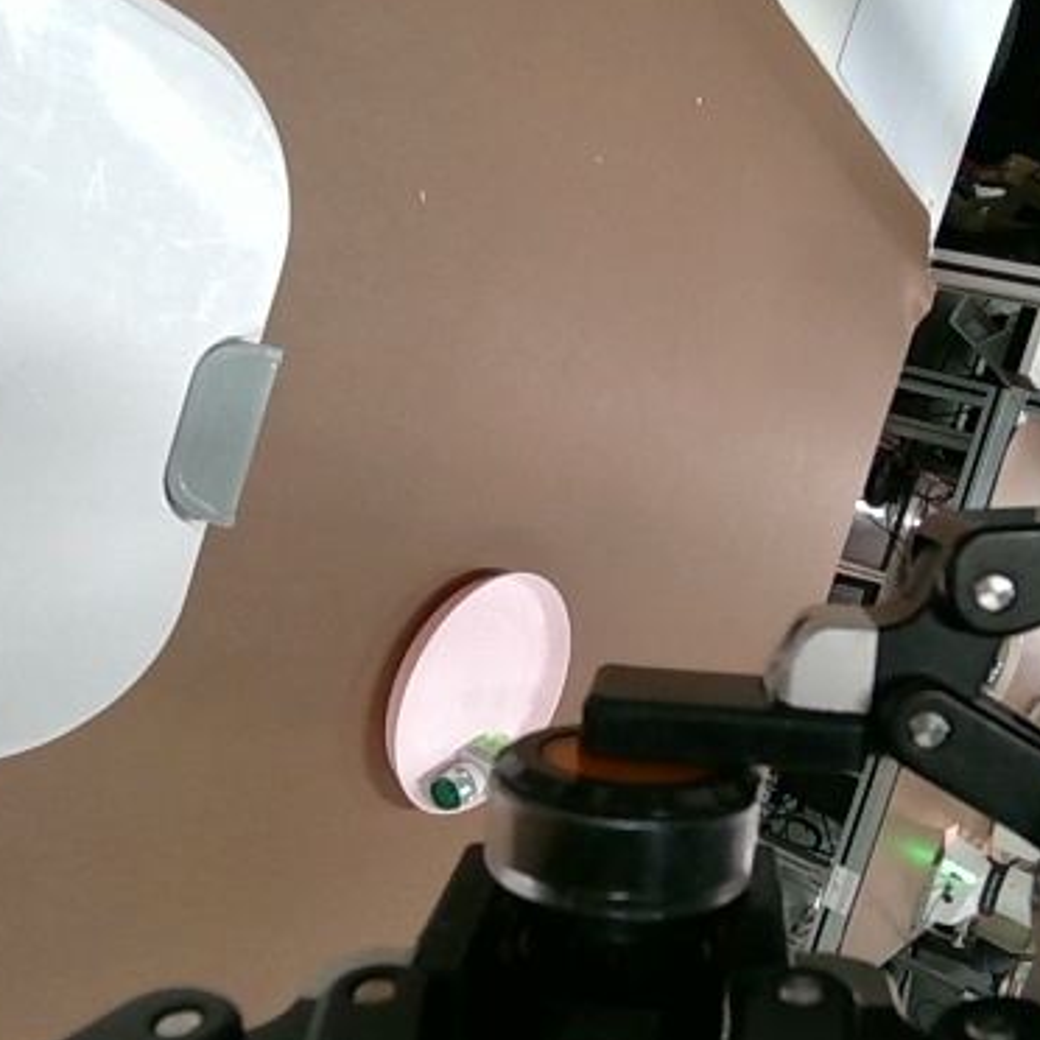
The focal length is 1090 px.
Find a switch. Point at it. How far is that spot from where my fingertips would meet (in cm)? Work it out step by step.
Where the fingertips would meet: at (614, 944), depth ≈ 16.4 cm
Switch: at (619, 834), depth ≈ 12.8 cm
Ahead = object depth - fingertip depth = 12.8 - 16.4 = -3.6 cm
Right of the fingertips ≈ 0.3 cm
Down from the fingertips ≈ -2.7 cm
Distance = √(ahead² + right² + down²) = √((-3.6)² + 0.3² + (-2.7)²) = 4.5 cm
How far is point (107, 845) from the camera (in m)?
0.55
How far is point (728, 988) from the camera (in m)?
0.12
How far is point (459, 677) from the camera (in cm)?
74.0
